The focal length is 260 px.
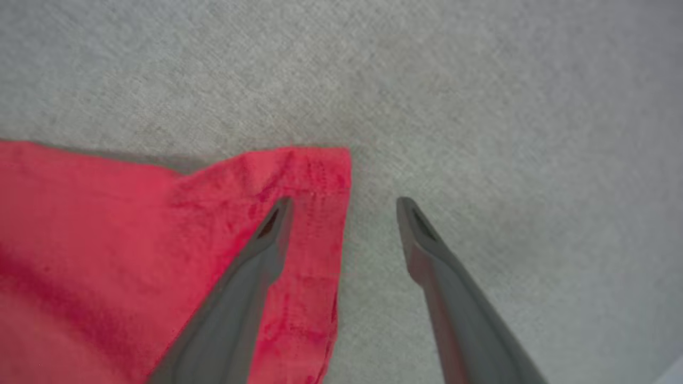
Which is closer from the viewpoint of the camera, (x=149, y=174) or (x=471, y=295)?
(x=471, y=295)

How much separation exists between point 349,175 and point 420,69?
54 mm

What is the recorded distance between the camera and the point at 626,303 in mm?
171

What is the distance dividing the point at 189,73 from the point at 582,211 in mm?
208

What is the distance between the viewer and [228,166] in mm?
107

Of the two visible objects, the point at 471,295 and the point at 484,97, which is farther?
the point at 484,97

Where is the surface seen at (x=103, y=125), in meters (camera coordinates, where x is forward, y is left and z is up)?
(0.101, 0.094, 0.025)

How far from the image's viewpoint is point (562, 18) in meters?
0.116

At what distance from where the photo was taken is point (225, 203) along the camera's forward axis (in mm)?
109

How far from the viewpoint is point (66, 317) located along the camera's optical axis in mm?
112

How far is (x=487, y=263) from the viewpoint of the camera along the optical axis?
0.141 meters

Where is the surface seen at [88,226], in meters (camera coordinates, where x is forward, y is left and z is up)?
(0.105, 0.105, -0.016)

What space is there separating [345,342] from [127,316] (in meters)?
0.108

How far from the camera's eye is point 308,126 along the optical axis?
0.360 feet

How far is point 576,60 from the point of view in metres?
0.122

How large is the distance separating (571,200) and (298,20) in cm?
16.6

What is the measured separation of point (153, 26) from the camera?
0.311ft

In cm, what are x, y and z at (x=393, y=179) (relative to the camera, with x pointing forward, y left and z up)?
(12.1, -2.5, 0.4)

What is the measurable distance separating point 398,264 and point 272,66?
4.25 inches

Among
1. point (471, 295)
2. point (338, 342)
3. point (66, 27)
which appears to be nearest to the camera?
point (471, 295)

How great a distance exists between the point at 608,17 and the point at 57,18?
24.1 cm

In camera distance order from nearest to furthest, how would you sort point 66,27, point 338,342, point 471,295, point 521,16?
point 471,295, point 66,27, point 521,16, point 338,342

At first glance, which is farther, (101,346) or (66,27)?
(101,346)
